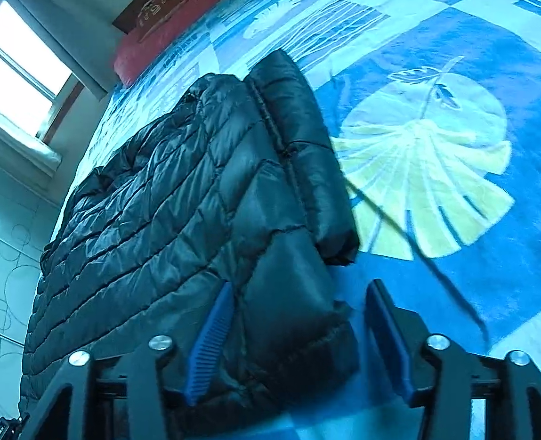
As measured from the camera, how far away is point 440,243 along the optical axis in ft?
0.367

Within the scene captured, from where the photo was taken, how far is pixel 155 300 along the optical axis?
0.163 metres

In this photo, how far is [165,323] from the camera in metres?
0.150

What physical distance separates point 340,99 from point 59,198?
2944 mm

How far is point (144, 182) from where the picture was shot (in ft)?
0.765

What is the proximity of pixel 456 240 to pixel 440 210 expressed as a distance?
17 millimetres

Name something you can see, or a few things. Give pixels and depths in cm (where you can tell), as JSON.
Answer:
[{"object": "window", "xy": [4, 46]}, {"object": "red pillow", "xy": [173, 28], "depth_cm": 115.0}]

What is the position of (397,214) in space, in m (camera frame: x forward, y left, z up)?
(0.132, -0.062, 0.003)

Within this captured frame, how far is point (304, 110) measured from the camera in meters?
0.165

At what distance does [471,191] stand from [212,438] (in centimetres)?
18.8

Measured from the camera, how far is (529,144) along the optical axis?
0.314 feet

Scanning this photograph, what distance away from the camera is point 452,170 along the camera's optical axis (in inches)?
4.80

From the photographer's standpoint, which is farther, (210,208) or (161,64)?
(161,64)

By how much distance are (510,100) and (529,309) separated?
116 mm

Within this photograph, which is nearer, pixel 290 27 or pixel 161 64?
pixel 290 27

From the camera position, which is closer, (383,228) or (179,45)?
(383,228)

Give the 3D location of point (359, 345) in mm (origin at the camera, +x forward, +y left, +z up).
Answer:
(112, -37, -54)

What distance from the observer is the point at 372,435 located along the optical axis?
8.7 cm
